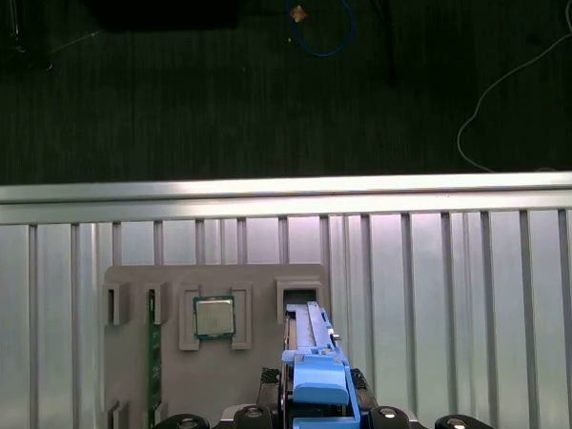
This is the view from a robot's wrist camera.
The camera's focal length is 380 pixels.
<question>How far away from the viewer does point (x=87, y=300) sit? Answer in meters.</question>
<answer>0.351 m</answer>
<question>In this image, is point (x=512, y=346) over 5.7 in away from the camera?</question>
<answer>yep</answer>
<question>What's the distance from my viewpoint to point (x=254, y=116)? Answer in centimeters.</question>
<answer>119.3 cm</answer>
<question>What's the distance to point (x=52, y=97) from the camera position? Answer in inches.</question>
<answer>46.5 in</answer>
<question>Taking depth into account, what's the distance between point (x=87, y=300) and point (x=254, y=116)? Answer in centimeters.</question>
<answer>93.0 cm</answer>
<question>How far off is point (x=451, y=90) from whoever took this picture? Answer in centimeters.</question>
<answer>123.0 cm</answer>
